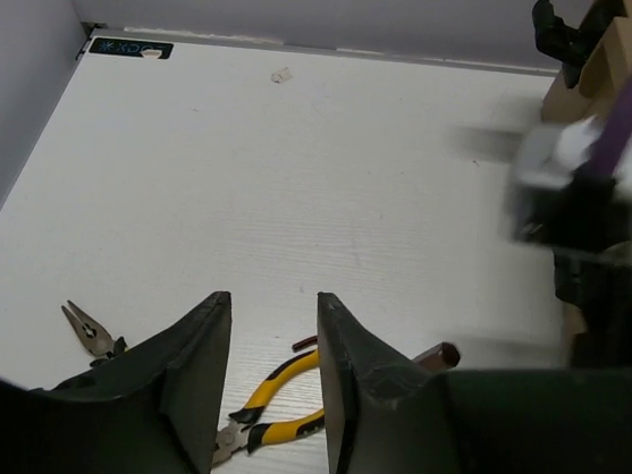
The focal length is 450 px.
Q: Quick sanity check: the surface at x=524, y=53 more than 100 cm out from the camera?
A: No.
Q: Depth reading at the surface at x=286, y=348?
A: Around 39.0 cm.
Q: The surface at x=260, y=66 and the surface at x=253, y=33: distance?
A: It comes to 7.9 cm.
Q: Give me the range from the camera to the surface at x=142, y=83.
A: Around 56.3 cm.
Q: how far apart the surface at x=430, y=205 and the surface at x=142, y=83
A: 39.0 cm or so.
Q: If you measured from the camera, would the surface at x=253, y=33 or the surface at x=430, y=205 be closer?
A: the surface at x=430, y=205
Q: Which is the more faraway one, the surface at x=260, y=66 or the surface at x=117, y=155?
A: My answer is the surface at x=260, y=66.
